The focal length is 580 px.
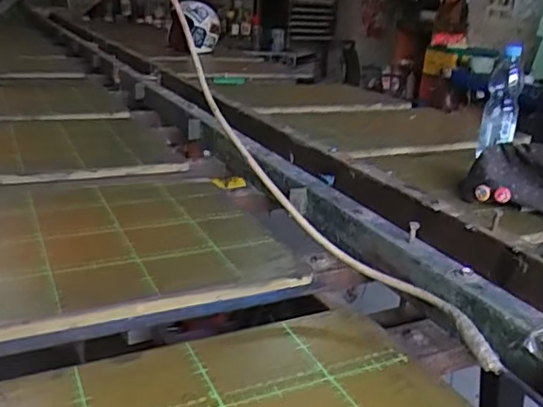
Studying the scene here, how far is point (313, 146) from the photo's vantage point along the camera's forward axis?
1.10 m

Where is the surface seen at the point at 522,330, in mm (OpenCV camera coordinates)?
(231, 117, 533)

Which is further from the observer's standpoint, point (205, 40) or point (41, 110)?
point (205, 40)

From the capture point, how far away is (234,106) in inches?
57.53

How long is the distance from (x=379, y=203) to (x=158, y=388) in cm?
54.2

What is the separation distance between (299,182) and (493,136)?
477mm

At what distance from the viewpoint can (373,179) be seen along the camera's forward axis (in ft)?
3.09

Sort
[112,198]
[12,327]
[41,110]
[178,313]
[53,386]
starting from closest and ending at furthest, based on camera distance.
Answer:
[53,386], [12,327], [178,313], [112,198], [41,110]

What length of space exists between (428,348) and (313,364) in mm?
141

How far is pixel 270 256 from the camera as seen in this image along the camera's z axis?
0.74 metres

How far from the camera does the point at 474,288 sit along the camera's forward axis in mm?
595

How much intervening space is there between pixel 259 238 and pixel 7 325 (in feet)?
1.12

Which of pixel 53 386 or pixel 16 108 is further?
pixel 16 108

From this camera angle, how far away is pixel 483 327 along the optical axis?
1.862ft

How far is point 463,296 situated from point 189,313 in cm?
30.2

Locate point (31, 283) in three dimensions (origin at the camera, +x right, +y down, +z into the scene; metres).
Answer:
(-0.268, 0.089, 0.646)

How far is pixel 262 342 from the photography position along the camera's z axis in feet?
1.84

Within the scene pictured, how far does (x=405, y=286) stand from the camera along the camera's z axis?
57.9 centimetres

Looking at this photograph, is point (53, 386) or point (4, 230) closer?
point (53, 386)

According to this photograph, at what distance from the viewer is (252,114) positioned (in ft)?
4.79

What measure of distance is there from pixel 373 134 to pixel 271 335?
1139 mm

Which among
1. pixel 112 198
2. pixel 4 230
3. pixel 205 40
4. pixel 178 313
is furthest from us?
pixel 205 40

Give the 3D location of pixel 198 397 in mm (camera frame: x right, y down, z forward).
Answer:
(-61, 161, 480)
